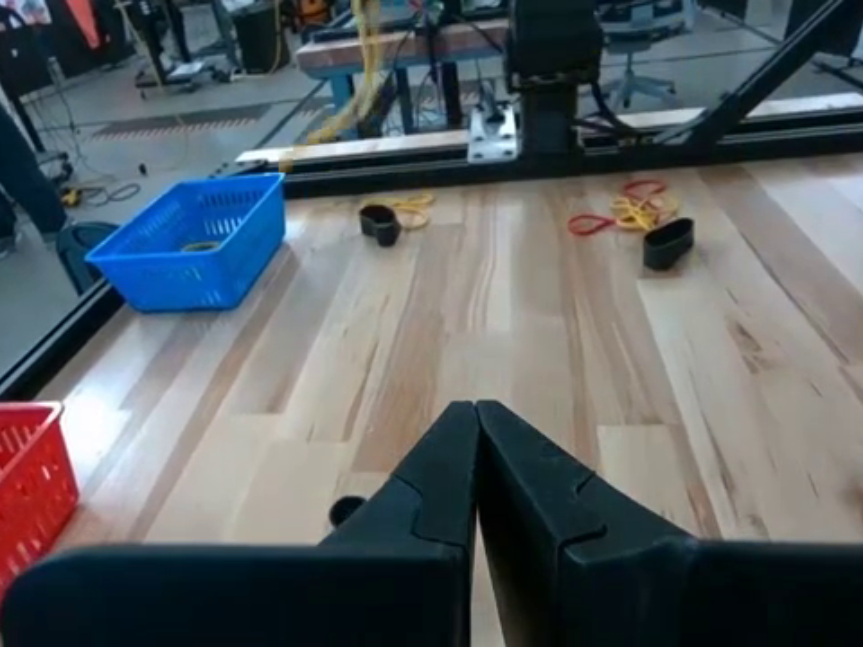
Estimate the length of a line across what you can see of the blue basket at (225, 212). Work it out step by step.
Real size ≈ 15.4 cm
Edge pixels: (90, 253), (283, 238)
Size in pixels = √((283 − 90)² + (253 − 238)²) = 194 px
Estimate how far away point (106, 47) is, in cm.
543.1
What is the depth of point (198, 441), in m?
0.334
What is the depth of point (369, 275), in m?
0.469
